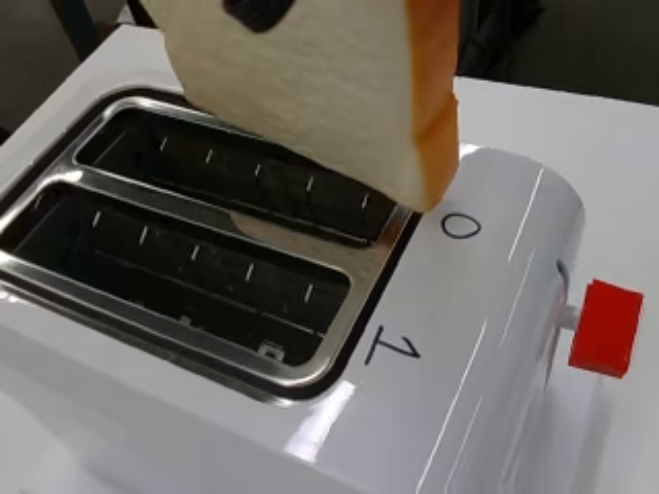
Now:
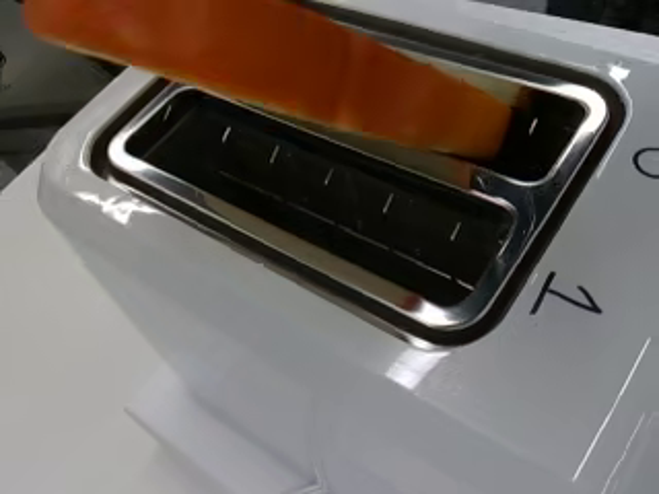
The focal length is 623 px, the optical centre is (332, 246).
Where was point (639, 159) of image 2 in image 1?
[446, 223]
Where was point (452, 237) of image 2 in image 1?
[306, 298]
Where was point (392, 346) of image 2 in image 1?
[253, 409]
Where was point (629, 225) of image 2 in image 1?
[439, 280]
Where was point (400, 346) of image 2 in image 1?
[261, 407]
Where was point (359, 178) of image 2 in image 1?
[222, 252]
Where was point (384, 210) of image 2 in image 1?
[246, 279]
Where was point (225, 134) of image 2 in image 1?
[96, 219]
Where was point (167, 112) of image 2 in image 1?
[36, 204]
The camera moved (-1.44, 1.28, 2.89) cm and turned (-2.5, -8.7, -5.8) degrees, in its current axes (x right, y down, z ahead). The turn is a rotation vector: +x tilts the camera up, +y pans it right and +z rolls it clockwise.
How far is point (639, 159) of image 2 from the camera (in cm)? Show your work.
Same point in image 1: (446, 223)
Lens distortion: small
With the camera's turn undone = (446, 223) rotated by (2.5, 8.7, 5.8) degrees = (551, 211)
Parallax in x = 551 − 639 = -88 px
Pixels from centre = 551 − 332 = 219 px
Depth = (focal length × move right − pixels from centre × move ahead) ÷ parallax = (623 × (-1.44) − 219 × 2.89) ÷ (-88) = (-897.12 − 632.91) ÷ (-88) = -1530.03 ÷ (-88) = 17.4 cm
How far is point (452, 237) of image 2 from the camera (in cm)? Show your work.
Same point in image 1: (306, 298)
Lens distortion: small
With the camera's turn undone = (306, 298) rotated by (2.5, 8.7, 5.8) degrees = (397, 273)
Parallax in x = 397 − 452 = -55 px
Pixels from centre = 397 − 332 = 65 px
Depth = (focal length × move right − pixels from centre × move ahead) ÷ parallax = (623 × (-1.44) − 65 × 2.89) ÷ (-55) = (-897.12 − 187.85) ÷ (-55) = -1084.97 ÷ (-55) = 19.7 cm
